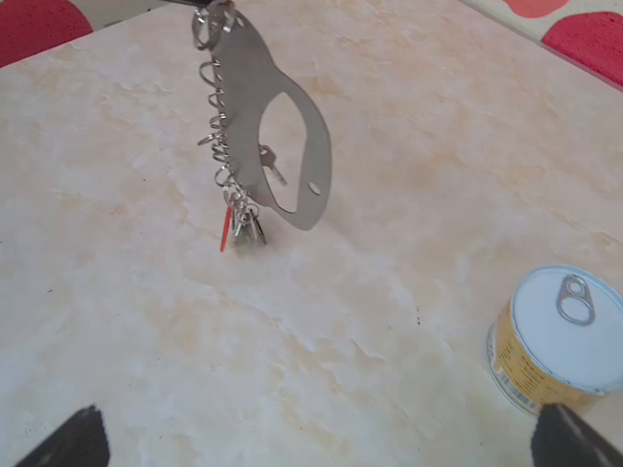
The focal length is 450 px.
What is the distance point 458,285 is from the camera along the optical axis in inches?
14.26

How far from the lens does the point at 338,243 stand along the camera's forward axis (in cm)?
38.6

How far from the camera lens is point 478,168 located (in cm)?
42.5

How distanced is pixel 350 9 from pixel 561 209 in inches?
14.21

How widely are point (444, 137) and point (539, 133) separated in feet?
0.319

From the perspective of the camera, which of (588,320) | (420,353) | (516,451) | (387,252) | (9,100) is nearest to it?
(588,320)

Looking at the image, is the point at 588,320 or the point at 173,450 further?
the point at 173,450

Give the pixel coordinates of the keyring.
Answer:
(247, 69)

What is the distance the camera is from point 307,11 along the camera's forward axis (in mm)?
573

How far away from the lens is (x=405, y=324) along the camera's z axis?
34.7cm

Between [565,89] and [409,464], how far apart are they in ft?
1.330

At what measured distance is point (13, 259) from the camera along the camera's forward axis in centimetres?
38.4

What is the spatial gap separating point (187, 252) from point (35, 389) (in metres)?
0.134

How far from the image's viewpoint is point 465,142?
1.449 ft

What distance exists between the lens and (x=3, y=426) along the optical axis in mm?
317

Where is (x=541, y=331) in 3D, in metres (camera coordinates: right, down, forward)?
(0.139, 0.053, 0.278)

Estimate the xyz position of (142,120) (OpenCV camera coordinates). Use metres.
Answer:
(-0.178, -0.116, 0.471)
